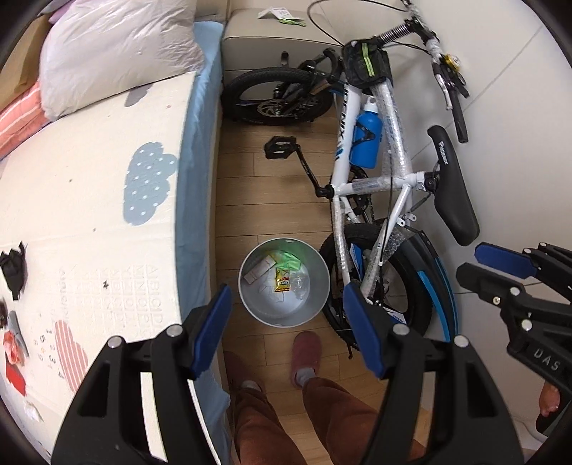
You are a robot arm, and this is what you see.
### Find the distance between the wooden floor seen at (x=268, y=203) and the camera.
862 millimetres

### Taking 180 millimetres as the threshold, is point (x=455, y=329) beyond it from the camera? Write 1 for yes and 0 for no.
1

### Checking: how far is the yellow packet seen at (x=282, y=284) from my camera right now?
765 millimetres

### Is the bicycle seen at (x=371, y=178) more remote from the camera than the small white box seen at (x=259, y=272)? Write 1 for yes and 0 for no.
0

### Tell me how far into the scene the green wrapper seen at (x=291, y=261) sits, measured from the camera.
788 millimetres

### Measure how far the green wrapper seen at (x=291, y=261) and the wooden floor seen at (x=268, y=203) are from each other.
247 millimetres

